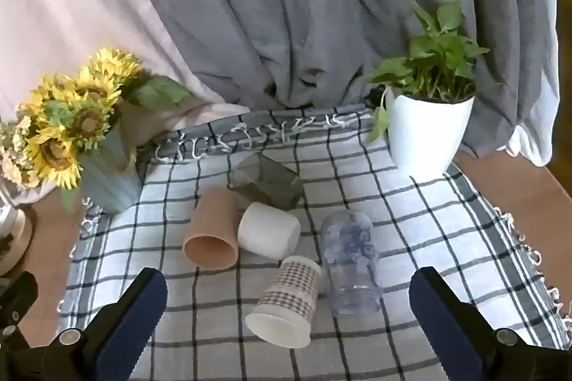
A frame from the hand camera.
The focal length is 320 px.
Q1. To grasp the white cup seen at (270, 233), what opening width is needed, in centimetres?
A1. The white cup seen at (270, 233): about 8 centimetres.

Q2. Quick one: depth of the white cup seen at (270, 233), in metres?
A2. Its depth is about 0.40 metres.

